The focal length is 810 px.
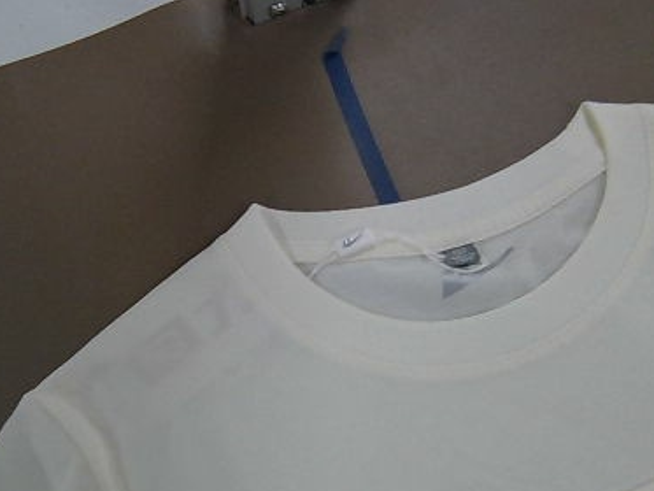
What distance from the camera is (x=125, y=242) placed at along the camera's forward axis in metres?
0.38

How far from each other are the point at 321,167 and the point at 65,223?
0.13 metres

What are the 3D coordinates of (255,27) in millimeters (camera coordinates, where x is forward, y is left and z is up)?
(425, 38, 113)

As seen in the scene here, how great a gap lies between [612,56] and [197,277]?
0.754 ft

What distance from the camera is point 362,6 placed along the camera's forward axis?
1.407ft

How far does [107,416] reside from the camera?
345 millimetres

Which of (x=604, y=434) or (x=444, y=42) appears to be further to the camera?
(x=444, y=42)

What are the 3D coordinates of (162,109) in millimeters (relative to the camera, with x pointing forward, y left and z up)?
(408, 83, 69)

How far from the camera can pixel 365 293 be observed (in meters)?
0.36

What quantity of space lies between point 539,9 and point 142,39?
204mm

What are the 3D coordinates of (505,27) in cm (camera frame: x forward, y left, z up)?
(42.2, -8.9, 11.0)

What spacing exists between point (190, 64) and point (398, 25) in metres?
0.11

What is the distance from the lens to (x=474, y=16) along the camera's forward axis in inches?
16.73

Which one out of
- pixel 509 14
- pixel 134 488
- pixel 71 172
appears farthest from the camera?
pixel 509 14

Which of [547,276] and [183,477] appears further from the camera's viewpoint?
[547,276]

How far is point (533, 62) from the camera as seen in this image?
41.3cm

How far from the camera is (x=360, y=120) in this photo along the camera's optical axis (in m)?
0.40

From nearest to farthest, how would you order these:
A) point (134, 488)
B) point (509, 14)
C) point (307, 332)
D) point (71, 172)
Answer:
point (134, 488)
point (307, 332)
point (71, 172)
point (509, 14)

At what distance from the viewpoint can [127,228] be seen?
1.253 feet

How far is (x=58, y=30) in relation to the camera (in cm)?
56.1

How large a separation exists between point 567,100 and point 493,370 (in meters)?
0.14

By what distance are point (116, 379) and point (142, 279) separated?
4.9cm

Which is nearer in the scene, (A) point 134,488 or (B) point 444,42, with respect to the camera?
(A) point 134,488
